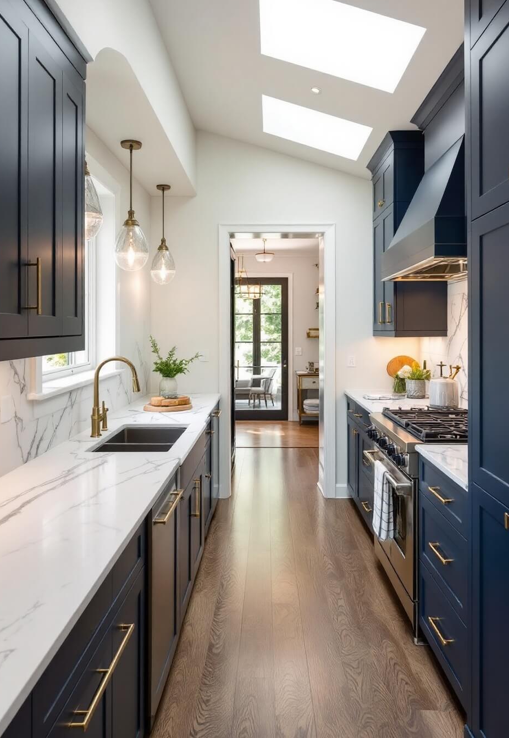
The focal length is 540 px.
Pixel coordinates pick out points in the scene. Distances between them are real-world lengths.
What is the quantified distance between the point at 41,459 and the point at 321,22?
2.59 meters

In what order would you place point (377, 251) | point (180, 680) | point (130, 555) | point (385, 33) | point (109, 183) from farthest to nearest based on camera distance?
point (377, 251)
point (109, 183)
point (385, 33)
point (180, 680)
point (130, 555)

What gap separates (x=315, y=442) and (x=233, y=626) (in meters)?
4.64

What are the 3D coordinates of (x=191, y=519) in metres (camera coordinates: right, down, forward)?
(-0.32, 0.77, 2.74)

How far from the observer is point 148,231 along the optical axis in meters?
4.51

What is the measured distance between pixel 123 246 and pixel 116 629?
193cm

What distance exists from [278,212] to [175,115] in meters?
1.35

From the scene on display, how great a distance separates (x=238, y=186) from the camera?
4.51m

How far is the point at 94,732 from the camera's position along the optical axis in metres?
1.20

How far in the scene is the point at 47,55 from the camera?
1.54 m

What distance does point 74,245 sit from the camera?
1.80 meters

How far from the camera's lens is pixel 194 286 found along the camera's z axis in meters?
4.56

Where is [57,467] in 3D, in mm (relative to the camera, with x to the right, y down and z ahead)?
(-762, 381, 2082)

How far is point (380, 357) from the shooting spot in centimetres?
461

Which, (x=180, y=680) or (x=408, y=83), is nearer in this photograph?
(x=180, y=680)

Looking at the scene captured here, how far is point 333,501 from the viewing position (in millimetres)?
4648

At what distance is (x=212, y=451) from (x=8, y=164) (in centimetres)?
295

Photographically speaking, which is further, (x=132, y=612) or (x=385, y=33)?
(x=385, y=33)

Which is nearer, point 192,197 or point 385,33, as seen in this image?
point 385,33

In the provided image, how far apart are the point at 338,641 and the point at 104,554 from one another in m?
1.66

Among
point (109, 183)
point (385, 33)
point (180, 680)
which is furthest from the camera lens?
point (109, 183)

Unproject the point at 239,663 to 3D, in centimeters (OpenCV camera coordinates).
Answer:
(-6, 126, 233)

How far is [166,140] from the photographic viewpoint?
3172 millimetres
